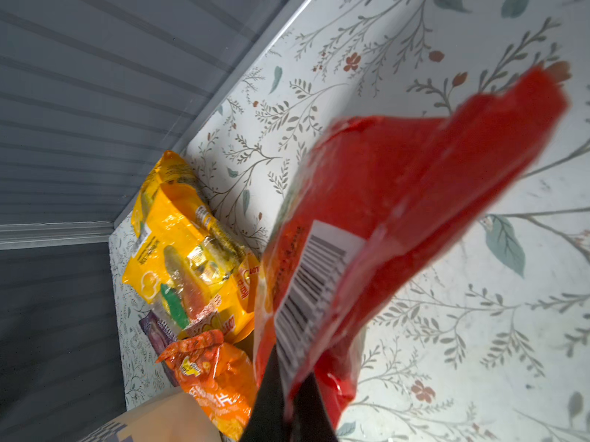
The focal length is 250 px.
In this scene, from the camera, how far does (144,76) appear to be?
0.319 meters

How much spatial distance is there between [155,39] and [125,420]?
42.8cm

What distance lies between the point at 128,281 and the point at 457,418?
13.35 inches

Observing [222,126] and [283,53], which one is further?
[222,126]

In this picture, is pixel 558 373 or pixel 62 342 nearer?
pixel 558 373

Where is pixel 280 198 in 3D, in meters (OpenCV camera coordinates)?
(-0.017, -0.024, 0.272)

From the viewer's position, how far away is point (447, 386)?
17.5cm

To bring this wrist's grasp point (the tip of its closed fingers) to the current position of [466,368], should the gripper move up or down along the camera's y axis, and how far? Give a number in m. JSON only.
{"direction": "down", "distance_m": 0.043}

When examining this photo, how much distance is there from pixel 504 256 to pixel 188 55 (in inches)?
14.76

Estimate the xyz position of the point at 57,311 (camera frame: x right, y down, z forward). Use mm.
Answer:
(-612, 218, 628)

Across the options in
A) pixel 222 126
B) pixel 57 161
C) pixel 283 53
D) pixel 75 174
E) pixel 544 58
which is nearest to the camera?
pixel 544 58

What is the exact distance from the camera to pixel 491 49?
15.3cm

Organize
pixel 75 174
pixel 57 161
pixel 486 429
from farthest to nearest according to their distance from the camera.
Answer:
1. pixel 75 174
2. pixel 57 161
3. pixel 486 429

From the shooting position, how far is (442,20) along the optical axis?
168 millimetres

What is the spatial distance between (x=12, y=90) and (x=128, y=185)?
301 mm

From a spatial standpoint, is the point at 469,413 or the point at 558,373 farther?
the point at 469,413

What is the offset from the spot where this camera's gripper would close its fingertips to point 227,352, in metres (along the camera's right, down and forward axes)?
(-0.064, 0.074, 0.151)

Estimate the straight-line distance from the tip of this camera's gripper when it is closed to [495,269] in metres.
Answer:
0.142

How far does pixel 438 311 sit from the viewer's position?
0.177 metres

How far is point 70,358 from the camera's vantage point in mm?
621

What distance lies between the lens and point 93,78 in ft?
0.984

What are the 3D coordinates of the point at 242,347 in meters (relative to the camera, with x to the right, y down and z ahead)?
(-0.061, 0.134, 0.284)

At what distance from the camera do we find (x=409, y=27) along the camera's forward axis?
181 mm

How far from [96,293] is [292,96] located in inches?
30.83

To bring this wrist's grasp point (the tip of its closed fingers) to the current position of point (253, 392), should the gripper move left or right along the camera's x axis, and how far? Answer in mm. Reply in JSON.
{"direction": "left", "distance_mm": 40}

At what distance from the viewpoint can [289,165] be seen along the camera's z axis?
0.261m

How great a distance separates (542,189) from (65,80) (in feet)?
1.533
